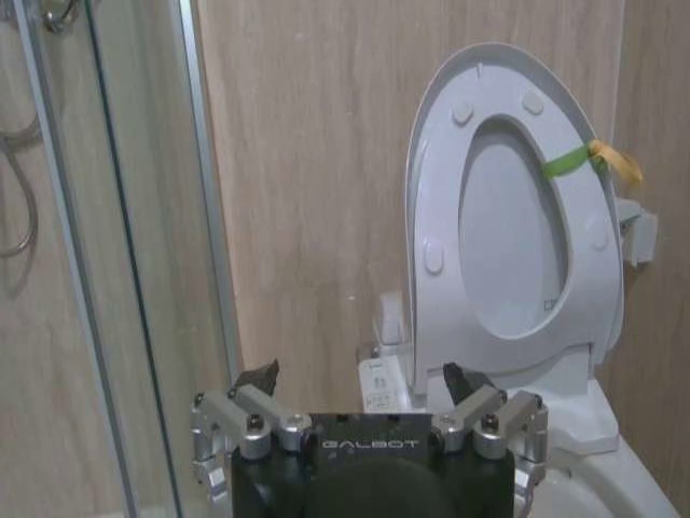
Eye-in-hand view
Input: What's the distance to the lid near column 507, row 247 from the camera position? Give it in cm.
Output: 68.5 centimetres
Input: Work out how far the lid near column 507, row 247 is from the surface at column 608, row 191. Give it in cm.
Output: 18.2 centimetres
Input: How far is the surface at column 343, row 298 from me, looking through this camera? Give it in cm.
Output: 98.4 centimetres
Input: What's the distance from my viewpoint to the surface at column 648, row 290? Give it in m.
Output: 0.895 metres
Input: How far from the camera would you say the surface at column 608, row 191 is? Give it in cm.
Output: 61.9 centimetres
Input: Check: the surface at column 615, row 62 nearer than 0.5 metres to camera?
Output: No
